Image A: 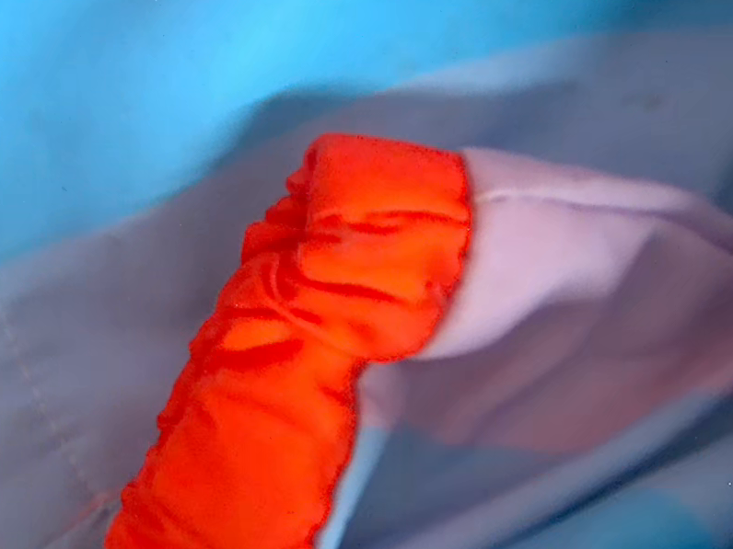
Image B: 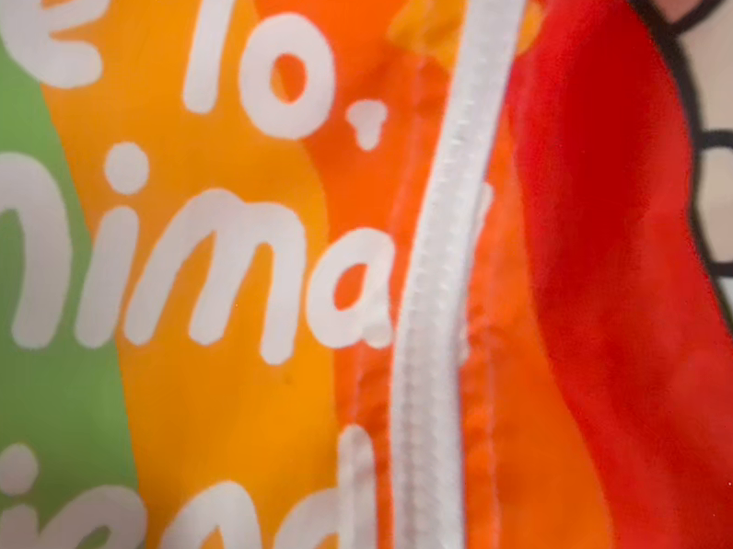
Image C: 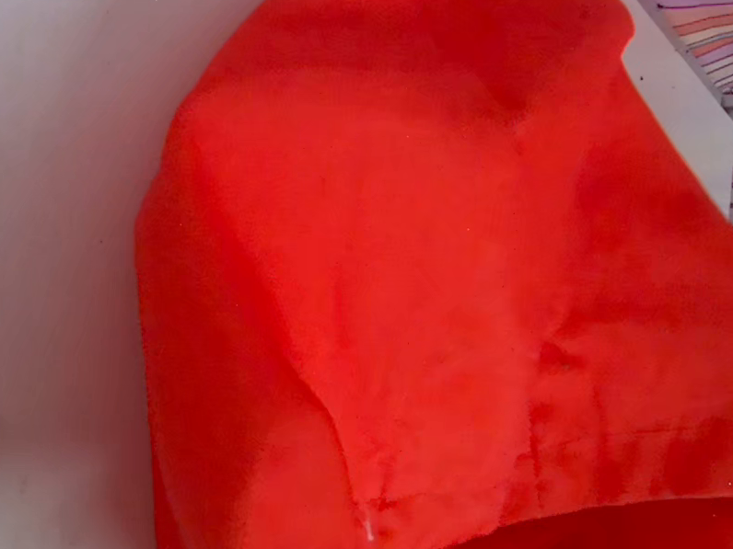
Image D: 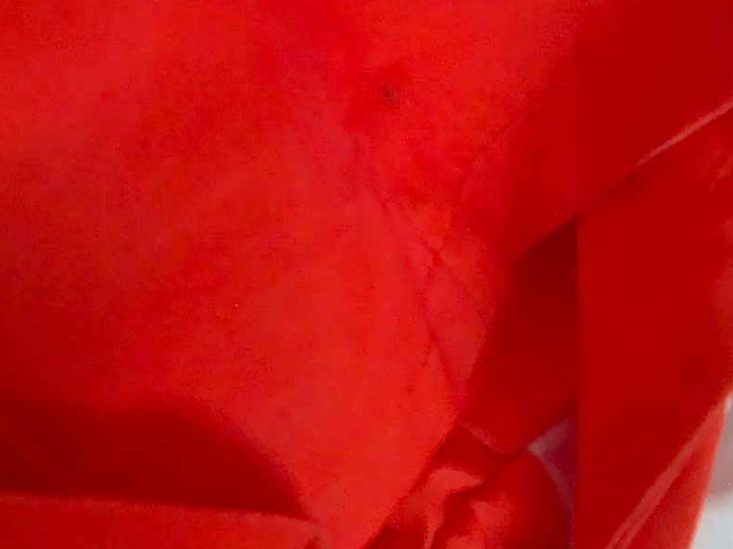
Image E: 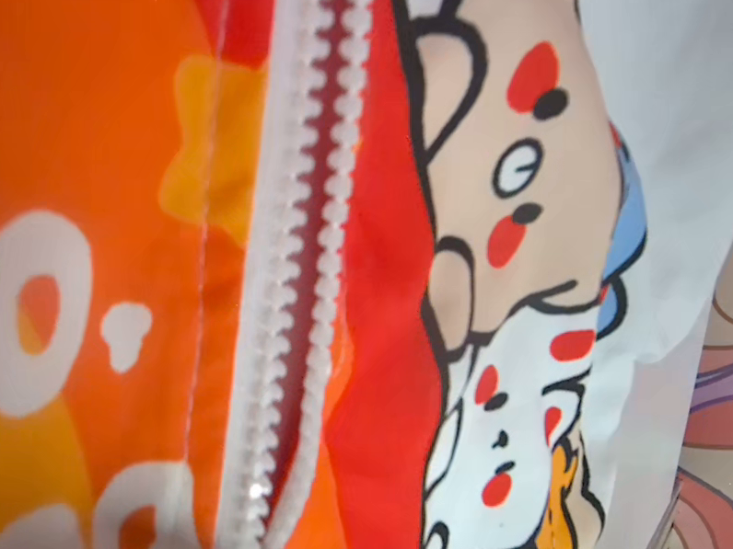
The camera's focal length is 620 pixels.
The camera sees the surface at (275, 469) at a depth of 94 mm.
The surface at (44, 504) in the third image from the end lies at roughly 105 mm from the camera.
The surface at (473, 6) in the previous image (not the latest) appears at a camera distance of 105 mm.
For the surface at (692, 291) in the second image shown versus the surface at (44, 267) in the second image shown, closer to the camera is the surface at (44, 267) in the second image shown.
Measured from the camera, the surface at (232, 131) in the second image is 98 mm away.
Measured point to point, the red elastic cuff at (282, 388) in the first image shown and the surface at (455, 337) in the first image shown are 24 mm apart.
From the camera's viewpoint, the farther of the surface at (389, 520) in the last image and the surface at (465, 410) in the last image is the surface at (465, 410) in the last image.
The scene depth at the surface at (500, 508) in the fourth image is 143 mm.
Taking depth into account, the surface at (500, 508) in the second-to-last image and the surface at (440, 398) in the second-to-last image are 30 mm apart.
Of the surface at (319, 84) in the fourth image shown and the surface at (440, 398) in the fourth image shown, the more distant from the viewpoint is the surface at (440, 398) in the fourth image shown.
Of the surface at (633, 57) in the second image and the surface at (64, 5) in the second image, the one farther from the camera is the surface at (633, 57) in the second image.
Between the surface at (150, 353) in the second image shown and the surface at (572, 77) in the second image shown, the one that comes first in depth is the surface at (150, 353) in the second image shown.
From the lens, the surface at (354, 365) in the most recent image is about 106 mm away.
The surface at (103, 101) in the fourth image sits 74 mm from the camera.
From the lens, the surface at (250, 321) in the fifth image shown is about 86 mm away.
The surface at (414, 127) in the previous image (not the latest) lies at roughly 109 mm from the camera.
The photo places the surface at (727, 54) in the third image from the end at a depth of 586 mm.
